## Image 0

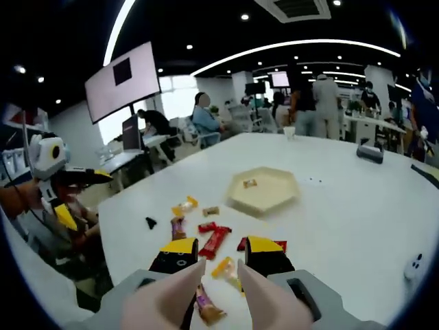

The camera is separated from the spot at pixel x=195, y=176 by 0.599 m.
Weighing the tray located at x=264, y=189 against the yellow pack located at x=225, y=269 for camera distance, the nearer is the yellow pack.
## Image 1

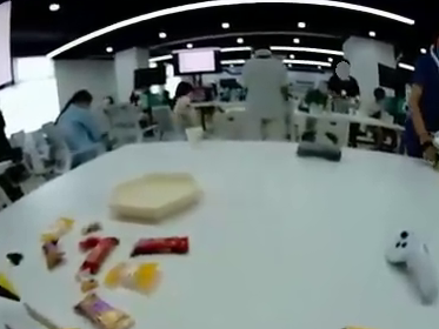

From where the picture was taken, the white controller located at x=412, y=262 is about 0.259 m away.
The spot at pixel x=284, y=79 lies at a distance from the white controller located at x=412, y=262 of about 2.258 m.
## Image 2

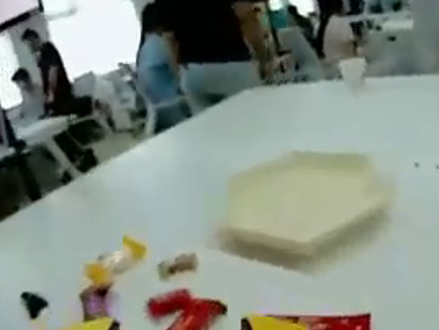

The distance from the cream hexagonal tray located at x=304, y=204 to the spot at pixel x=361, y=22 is 2.452 m.
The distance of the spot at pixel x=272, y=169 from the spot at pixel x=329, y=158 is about 0.083 m.
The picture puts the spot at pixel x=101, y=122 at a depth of 2.592 m.
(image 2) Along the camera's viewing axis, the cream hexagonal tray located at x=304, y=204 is 0.415 m out.
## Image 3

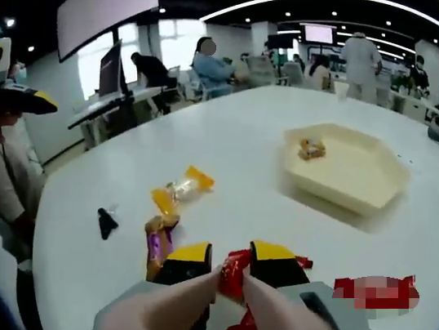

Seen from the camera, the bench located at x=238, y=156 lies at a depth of 0.283 m.
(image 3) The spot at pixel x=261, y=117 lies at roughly 0.439 m from the camera.
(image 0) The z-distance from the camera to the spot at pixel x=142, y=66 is 0.565 m.
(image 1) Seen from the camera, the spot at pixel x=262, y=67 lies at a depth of 2.239 m.
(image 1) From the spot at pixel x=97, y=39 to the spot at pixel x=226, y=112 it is 4.233 m.
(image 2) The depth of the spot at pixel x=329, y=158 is 0.465 m.
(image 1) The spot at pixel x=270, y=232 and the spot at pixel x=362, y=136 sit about 3.763 m from each other.
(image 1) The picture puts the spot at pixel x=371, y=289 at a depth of 0.255 m.
